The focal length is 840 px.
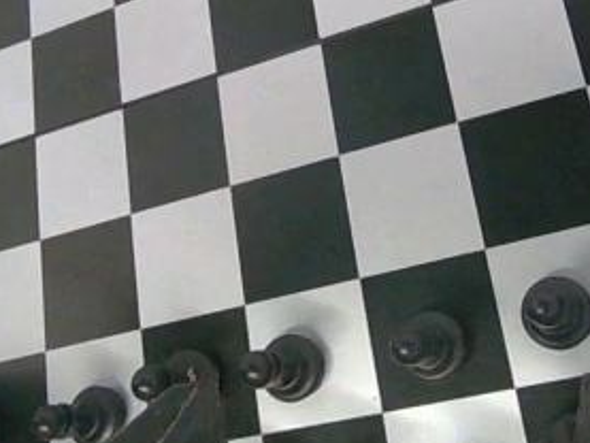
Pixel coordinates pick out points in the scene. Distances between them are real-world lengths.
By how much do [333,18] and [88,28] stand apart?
0.08m

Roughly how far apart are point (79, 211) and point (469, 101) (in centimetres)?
11.5

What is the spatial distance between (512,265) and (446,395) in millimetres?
33

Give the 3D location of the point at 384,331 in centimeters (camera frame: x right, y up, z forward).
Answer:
(2.1, -2.5, 19.8)

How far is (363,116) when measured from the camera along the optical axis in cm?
20.9

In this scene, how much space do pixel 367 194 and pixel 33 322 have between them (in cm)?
10.4

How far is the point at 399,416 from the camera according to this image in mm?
194

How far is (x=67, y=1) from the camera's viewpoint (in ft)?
0.85

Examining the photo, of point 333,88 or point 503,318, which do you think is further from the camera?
point 333,88

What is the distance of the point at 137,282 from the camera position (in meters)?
0.23

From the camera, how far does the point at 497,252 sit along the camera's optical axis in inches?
7.46

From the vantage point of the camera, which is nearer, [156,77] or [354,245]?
[354,245]

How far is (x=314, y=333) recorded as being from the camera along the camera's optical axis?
8.12 inches

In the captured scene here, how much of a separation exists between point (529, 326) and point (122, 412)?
0.11 meters

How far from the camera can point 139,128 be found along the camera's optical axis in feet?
0.78

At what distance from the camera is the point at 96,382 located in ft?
0.76

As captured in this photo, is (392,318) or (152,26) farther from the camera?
(152,26)

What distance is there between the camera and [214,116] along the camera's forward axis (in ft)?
0.75

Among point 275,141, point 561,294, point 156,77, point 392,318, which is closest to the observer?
point 561,294

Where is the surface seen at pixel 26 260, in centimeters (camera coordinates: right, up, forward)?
(-7.6, -1.1, 24.9)

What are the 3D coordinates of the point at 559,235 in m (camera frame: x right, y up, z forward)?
(0.059, -0.003, 0.184)

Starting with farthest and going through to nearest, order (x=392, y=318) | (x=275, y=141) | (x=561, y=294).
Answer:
(x=275, y=141), (x=392, y=318), (x=561, y=294)
